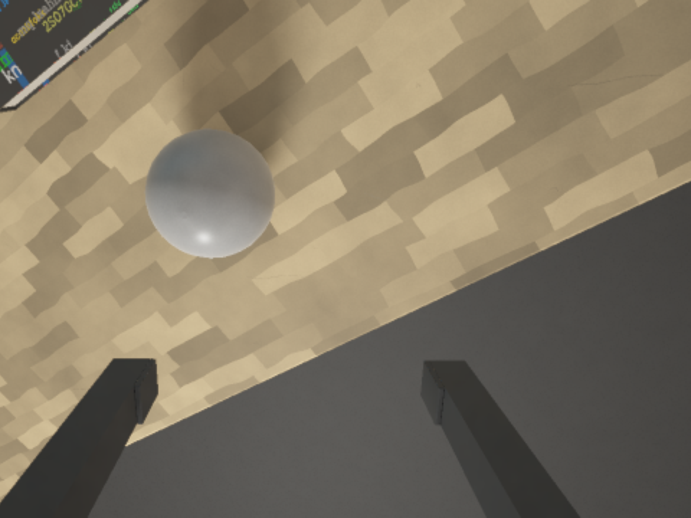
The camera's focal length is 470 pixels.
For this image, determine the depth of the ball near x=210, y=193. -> 8.3 in
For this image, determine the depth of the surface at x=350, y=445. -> 62.6 in
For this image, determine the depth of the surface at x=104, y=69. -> 10.1 in
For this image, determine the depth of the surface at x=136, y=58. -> 9.9 in
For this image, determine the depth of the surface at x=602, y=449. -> 57.2 in
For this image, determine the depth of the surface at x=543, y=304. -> 50.7 in
